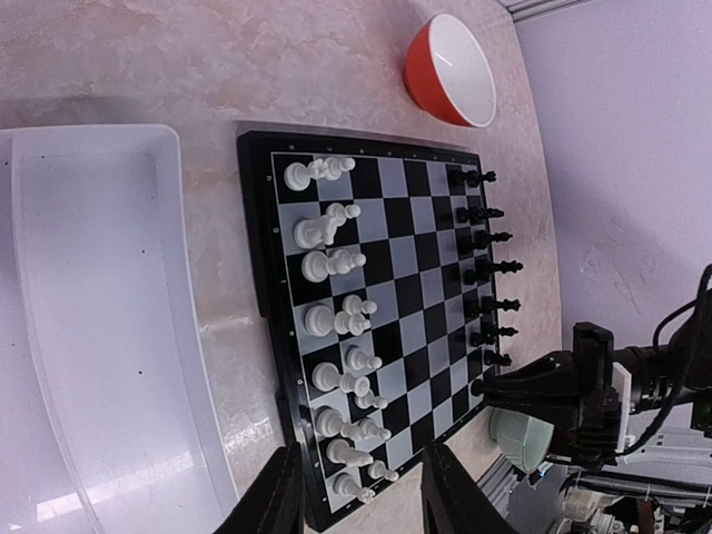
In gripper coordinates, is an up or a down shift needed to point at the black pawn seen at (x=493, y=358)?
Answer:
down
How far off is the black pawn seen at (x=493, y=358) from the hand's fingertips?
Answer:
13.5 in
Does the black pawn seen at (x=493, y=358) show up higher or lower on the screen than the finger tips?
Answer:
higher
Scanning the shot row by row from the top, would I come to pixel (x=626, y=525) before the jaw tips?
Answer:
no
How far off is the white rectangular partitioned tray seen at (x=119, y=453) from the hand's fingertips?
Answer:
6.2 in
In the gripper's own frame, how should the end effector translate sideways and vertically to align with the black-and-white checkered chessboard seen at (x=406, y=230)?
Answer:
1.6 in to the right, 1.0 in down
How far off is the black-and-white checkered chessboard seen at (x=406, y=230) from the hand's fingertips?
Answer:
9.4 in
